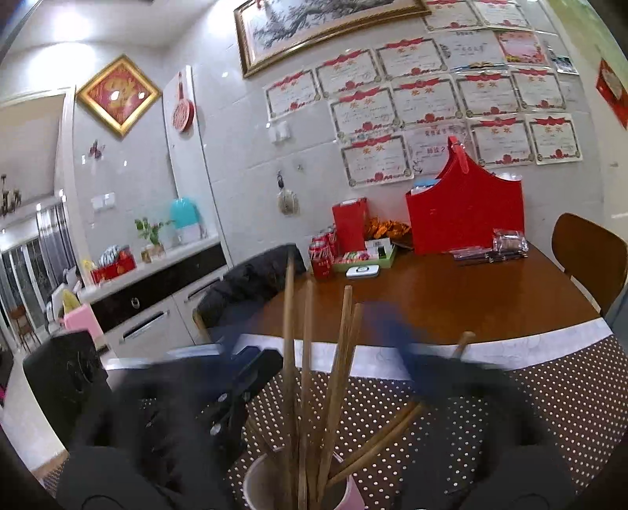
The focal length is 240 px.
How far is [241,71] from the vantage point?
1001 mm

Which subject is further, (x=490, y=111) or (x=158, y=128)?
(x=158, y=128)

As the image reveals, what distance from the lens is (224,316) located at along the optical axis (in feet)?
2.11

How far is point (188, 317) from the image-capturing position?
111.7 cm

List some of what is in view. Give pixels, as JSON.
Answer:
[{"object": "pale cup", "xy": [259, 485]}]

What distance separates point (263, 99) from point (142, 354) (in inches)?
53.75

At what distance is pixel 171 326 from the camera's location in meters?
1.01

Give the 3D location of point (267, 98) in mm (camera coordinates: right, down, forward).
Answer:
(-232, -698, 1018)

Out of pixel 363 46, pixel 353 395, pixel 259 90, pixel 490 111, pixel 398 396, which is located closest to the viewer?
pixel 398 396

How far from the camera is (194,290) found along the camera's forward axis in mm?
1181

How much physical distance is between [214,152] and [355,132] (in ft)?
2.72

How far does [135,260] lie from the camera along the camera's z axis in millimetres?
1110

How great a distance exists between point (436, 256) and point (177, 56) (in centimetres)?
206.0

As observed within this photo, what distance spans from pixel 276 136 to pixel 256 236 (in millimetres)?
538

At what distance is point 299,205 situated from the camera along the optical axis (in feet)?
3.68

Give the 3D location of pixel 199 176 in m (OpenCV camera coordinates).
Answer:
(-0.707, -0.402, 1.328)

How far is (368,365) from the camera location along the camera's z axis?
347 mm

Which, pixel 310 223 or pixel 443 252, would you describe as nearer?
pixel 443 252
